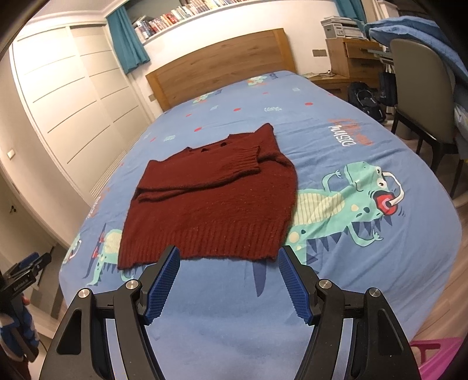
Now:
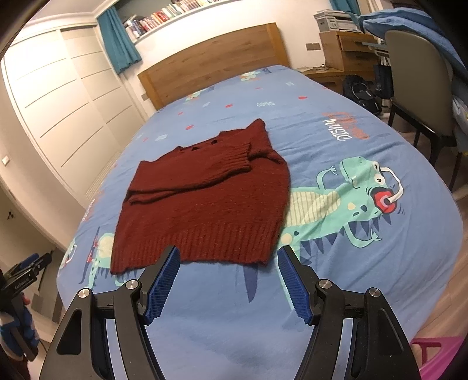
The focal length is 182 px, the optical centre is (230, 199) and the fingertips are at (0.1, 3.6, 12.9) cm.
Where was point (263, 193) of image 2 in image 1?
[272, 194]
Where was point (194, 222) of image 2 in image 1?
[204, 219]
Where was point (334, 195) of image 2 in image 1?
[339, 197]
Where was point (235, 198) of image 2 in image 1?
[245, 198]
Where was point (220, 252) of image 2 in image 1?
[230, 248]
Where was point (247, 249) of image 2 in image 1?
[256, 245]
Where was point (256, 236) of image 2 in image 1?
[265, 234]
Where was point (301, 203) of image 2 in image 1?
[308, 204]
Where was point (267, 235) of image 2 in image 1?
[276, 233]
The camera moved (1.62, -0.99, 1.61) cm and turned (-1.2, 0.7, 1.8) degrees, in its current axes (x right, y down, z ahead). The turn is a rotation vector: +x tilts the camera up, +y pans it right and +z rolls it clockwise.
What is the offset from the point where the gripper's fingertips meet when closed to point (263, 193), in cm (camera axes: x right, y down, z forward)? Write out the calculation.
Same point in image 1: (272, 194)
Lens distortion: small
With the camera's turn undone = (272, 194) rotated by (1.2, -0.7, -1.8) degrees = (269, 189)
Shift in x = 269 - 263 = 6 px, too small to triangulate
Depth ≈ 36.0 cm
Right of the camera = (x - centre x) · depth / focal length = (263 - 230) · 36.0 / 182 = 6.5 cm
Down from the camera = (y - centre y) · depth / focal length = (193 - 199) · 36.0 / 182 = -1.2 cm
From the fingertips = (right, down, depth) - fingertips = (6.5, -1.2, 36.0) - (0.1, 3.6, 12.9) = (6.4, -4.8, 23.1) cm
Between the fingers? no
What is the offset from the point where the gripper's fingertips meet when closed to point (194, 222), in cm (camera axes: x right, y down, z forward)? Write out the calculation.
Same point in image 1: (204, 219)
Lens distortion: small
With the camera's turn undone = (204, 219) rotated by (1.2, -0.7, -1.8) degrees = (202, 216)
Shift in x = 202 - 194 = 8 px, too small to triangulate
Depth ≈ 38.1 cm
Right of the camera ≈ -7.8 cm
Down from the camera ≈ 4.9 cm
From the fingertips = (right, down, depth) - fingertips = (-7.8, 4.9, 38.1) - (0.1, 3.6, 12.9) = (-7.9, 1.3, 25.2) cm
Between the fingers? no
